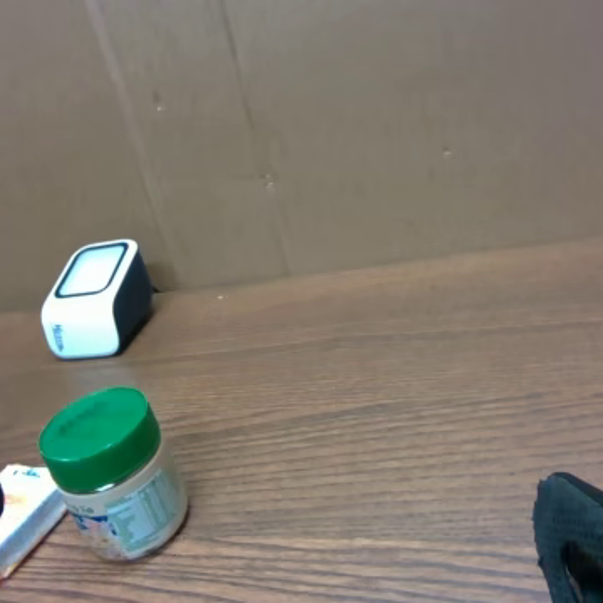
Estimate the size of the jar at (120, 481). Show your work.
Physical size: about 9.9 cm
Opposite edges: (80, 401), (154, 549)
Apparent size = sqrt((154 - 80)^2 + (549 - 401)^2) = 165 px
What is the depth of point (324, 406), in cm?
41.8
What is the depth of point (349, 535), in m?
0.307
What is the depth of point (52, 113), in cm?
63.1
